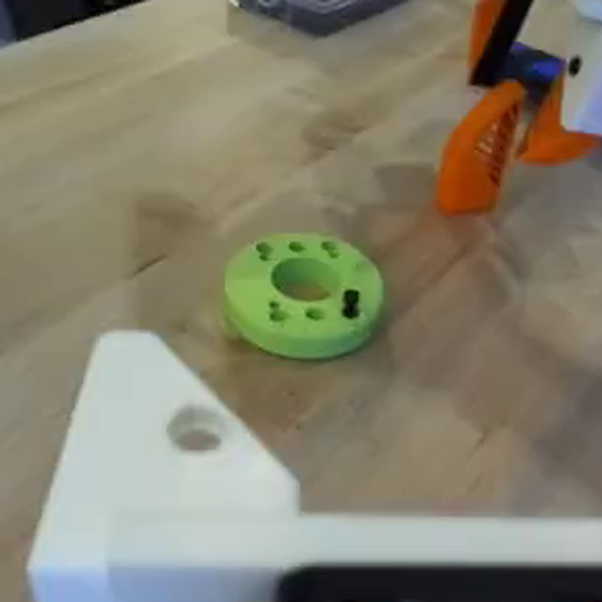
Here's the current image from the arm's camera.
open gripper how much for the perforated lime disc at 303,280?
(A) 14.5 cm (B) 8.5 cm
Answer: B
